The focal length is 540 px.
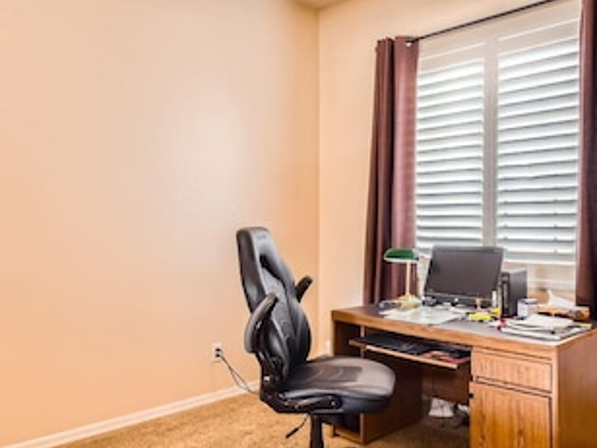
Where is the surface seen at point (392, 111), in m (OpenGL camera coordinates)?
(0.62, 0.72, -3.46)

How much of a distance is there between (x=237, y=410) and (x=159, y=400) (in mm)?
458

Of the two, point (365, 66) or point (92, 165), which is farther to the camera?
point (365, 66)

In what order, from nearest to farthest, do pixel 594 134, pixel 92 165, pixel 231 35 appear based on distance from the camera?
pixel 594 134 < pixel 92 165 < pixel 231 35

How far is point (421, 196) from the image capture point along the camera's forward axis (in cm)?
344

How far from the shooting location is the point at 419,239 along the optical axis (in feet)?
11.2

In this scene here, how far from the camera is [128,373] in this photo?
3227mm

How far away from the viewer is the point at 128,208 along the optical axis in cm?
323

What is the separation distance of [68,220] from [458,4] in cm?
254

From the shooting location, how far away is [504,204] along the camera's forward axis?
295 cm

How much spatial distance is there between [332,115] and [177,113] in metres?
1.19

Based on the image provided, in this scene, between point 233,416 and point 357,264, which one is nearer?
point 233,416

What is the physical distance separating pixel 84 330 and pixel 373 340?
1.57m

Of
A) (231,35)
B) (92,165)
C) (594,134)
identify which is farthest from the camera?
(231,35)

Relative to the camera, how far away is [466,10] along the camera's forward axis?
319 cm

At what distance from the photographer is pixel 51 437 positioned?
2.93m

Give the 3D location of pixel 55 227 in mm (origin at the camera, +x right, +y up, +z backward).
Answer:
(-1227, -25, -2985)

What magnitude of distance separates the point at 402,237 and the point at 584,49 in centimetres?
148

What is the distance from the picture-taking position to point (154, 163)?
3.33 m

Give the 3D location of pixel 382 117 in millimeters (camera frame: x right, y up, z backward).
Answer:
(562, 687, -3489)

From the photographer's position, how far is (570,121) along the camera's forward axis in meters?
2.65

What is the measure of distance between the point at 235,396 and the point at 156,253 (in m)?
1.08
